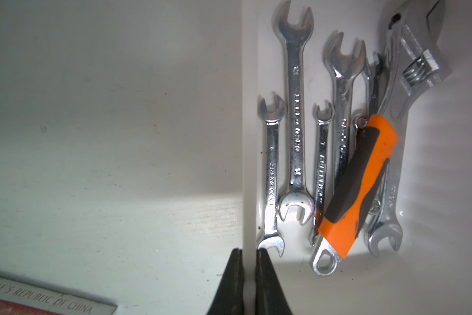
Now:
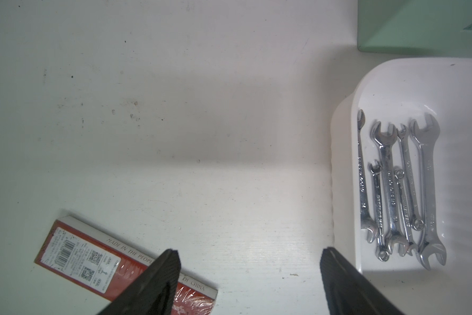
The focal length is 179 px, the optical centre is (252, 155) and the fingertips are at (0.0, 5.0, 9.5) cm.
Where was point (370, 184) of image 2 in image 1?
[312, 138]
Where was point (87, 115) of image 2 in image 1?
out of view
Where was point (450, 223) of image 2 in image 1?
[414, 197]
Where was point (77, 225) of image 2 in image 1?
out of view
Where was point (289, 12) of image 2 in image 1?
out of view
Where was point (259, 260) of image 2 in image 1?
[171, 263]
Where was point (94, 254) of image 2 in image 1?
out of view
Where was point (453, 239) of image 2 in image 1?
[413, 219]
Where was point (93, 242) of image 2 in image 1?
out of view
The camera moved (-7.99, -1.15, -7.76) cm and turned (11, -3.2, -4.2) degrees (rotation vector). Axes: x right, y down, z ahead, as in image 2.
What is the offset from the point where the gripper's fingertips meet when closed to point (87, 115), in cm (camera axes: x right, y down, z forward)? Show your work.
Same point in image 1: out of view, so can't triangulate
Estimated depth: about 21.0 cm
Right of the camera: about -19.4 cm
Down from the camera: about -4.4 cm
From the fingertips = (right, down, depth) - fingertips = (-19.4, -4.4, 21.0) - (0.0, 5.0, 9.5) = (-19.4, -9.4, 11.5) cm
Between the fingers? no
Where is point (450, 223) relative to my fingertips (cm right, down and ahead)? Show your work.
Same point in image 1: (414, 197)
Lens distortion: small, but non-square pixels can throw off triangulation
Estimated depth: about 21.0 cm
Right of the camera: about 23.4 cm
Down from the camera: about 7.5 cm
From the fingertips = (right, down, depth) - fingertips = (23.4, 7.5, 21.0) - (0.0, 5.0, 9.5) = (23.4, 2.5, 11.5) cm
Between the fingers? no
